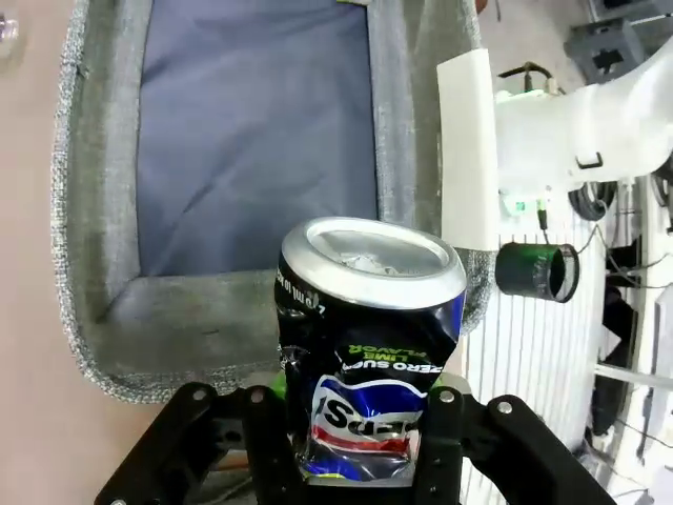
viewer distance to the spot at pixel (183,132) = 21.3 cm
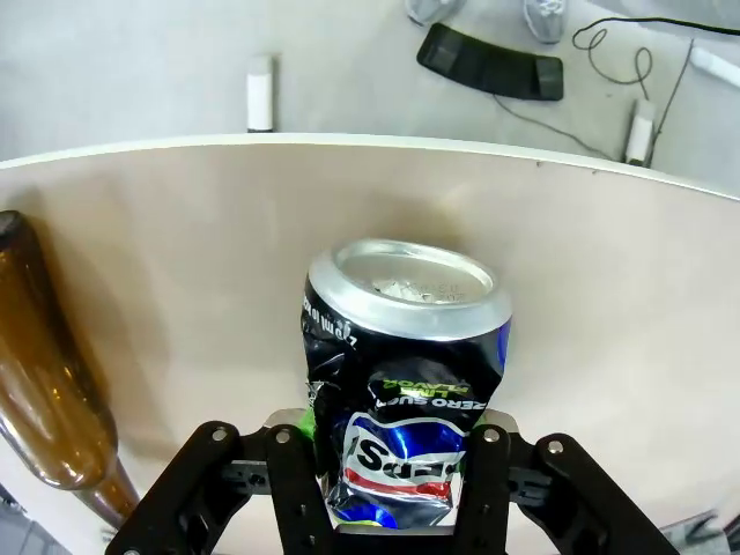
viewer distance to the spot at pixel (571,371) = 15.8 cm
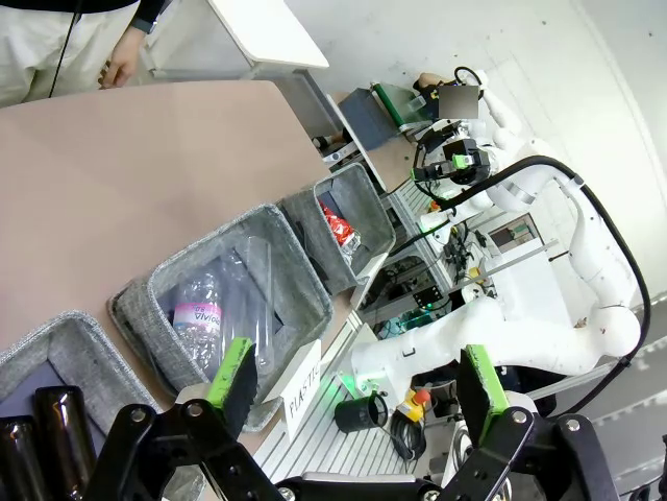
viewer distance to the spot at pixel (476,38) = 265.6 cm
